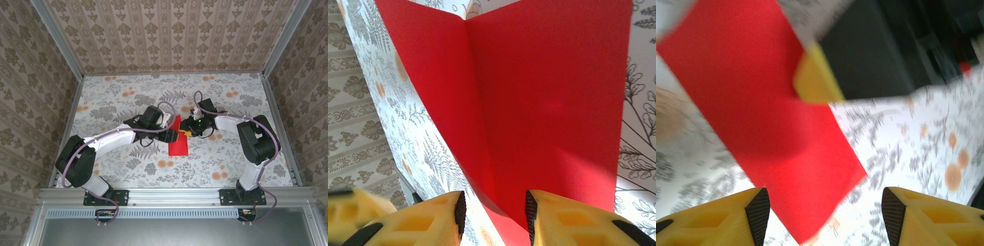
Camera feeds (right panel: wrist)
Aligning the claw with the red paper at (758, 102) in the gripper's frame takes 56 mm to the left and 13 mm up.
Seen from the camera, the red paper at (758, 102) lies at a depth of 170 mm.
